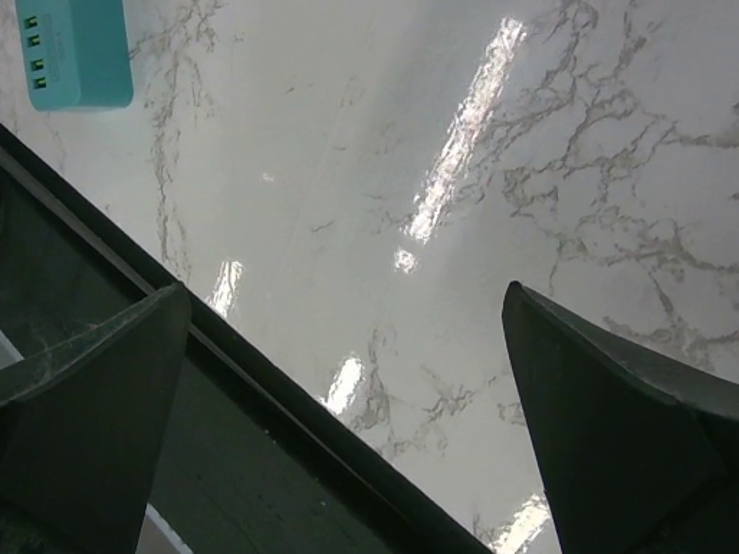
Nudging the teal power strip sideways with fingers on its left side in the camera's view: toward the gripper or away from the gripper?
[A] away from the gripper [B] toward the gripper
B
If an object sitting exactly at the photo's centre swapped places with the teal power strip, which way would the teal power strip move, left or right?
[A] left [B] right
B
